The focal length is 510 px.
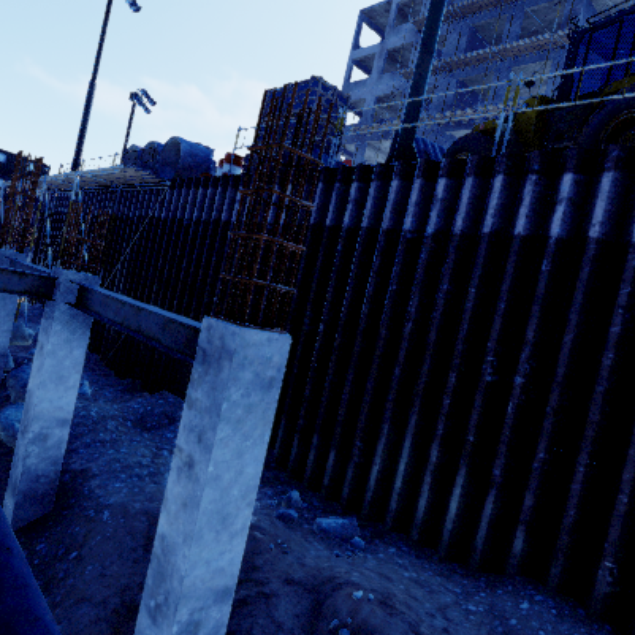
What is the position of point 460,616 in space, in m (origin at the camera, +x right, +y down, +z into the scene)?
(1.64, 3.46, 5.90)

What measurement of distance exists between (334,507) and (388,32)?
1756 inches

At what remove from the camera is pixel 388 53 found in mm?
44884

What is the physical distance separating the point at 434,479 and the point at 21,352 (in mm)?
13927

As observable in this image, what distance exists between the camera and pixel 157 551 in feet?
15.5

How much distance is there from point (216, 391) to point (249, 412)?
0.36 metres

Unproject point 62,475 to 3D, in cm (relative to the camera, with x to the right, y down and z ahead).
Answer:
(-485, 300, 948)

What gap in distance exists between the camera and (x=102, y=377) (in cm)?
1602

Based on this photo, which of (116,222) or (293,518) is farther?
(116,222)

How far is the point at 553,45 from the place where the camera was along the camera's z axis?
3223 cm

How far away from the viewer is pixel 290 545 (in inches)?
286

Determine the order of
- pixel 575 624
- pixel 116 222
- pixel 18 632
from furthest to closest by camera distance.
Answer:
pixel 116 222 > pixel 575 624 > pixel 18 632

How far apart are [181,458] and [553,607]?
15.6ft

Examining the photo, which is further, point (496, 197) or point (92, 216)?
point (92, 216)

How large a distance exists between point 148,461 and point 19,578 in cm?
527

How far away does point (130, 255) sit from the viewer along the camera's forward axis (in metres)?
17.1

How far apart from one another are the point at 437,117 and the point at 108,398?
31.9 meters

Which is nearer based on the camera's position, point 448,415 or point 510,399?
point 510,399

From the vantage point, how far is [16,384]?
11.6 metres

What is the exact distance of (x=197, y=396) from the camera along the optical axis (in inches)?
183

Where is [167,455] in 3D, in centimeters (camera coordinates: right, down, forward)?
(-318, 290, 1058)

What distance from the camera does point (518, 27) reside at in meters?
34.8

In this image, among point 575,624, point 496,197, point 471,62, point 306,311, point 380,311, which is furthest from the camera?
point 471,62
